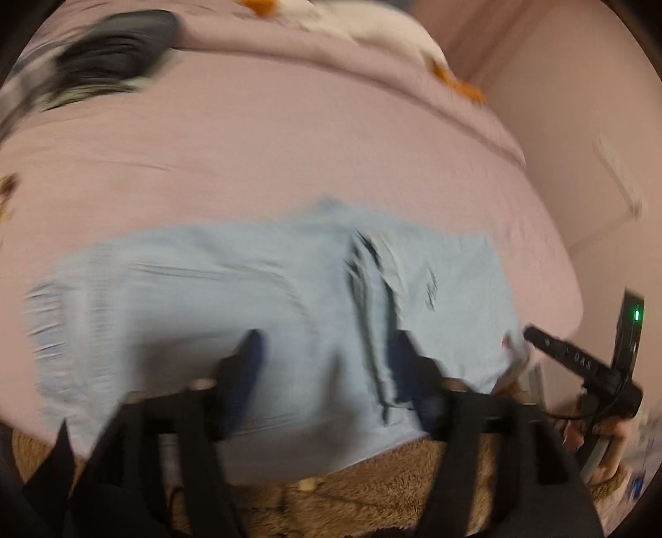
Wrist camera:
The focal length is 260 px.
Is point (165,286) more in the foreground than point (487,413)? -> nope
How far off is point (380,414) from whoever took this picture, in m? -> Point (380,414) sits about 0.165 m away.
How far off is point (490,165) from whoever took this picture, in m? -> 0.556 m or so.
